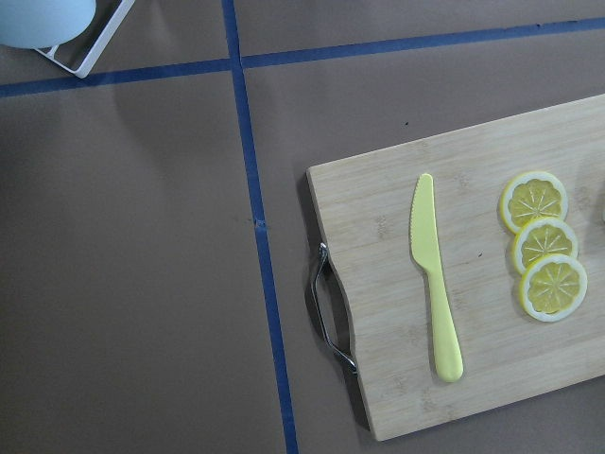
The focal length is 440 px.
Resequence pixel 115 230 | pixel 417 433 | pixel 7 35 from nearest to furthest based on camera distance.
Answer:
1. pixel 7 35
2. pixel 115 230
3. pixel 417 433

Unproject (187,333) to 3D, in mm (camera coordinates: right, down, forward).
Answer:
(-96, 86, 365)

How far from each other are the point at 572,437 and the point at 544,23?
37.1 cm

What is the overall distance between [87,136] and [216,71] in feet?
0.38

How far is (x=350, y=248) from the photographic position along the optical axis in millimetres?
362

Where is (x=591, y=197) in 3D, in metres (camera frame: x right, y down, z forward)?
(0.249, -0.028, 0.378)

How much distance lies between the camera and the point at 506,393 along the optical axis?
1.246 feet

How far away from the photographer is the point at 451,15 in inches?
14.88

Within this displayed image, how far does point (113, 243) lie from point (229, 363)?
13.7cm

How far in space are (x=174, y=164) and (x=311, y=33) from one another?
0.16 metres

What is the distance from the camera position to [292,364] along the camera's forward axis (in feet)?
1.22

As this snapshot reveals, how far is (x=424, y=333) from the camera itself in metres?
0.37

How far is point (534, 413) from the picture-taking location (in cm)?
39.1

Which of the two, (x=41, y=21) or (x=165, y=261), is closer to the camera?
(x=41, y=21)

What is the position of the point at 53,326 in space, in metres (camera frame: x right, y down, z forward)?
(-0.202, 0.079, 0.355)

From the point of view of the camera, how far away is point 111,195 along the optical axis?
357 millimetres

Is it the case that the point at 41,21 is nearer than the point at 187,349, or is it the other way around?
the point at 41,21

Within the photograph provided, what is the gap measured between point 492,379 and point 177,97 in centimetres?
35.6

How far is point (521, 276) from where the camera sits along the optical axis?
373 millimetres

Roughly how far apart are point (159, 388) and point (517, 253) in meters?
0.32

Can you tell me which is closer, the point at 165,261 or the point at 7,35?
the point at 7,35

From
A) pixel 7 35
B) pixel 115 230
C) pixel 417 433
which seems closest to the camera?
pixel 7 35

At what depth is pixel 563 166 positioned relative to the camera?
1.230 ft
